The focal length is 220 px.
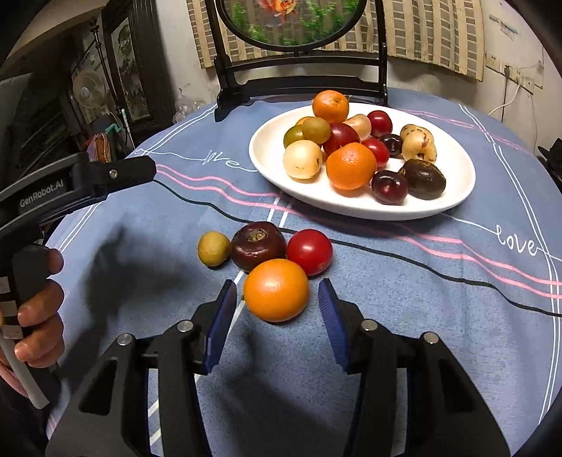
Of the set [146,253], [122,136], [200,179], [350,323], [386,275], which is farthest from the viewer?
[122,136]

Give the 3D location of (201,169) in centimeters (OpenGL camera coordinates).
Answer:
(-9.9, 7.8, -26.0)

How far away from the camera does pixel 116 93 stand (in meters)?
1.128

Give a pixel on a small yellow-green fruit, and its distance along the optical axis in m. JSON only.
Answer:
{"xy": [213, 249], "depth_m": 0.152}

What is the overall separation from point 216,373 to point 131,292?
0.338ft

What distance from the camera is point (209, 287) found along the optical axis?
0.151 m

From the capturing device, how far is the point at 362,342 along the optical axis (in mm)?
69

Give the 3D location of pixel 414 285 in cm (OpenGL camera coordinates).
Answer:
(9.3, -3.8, -12.3)

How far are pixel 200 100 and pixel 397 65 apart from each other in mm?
1211

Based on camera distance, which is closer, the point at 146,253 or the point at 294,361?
the point at 294,361

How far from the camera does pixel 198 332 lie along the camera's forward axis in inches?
2.89

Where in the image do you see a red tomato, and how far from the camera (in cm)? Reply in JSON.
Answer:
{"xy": [309, 251], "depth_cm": 13.2}

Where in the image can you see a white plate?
(453,196)

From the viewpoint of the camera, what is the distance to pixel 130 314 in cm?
13.4

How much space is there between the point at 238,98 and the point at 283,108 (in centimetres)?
14.1

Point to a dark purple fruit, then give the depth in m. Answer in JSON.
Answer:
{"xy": [258, 244], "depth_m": 0.146}

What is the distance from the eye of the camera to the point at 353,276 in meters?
0.139

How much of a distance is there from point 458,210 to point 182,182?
31.0cm

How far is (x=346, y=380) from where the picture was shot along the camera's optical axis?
9.5cm

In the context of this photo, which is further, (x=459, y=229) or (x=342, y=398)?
(x=459, y=229)

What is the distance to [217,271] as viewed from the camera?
0.522 feet
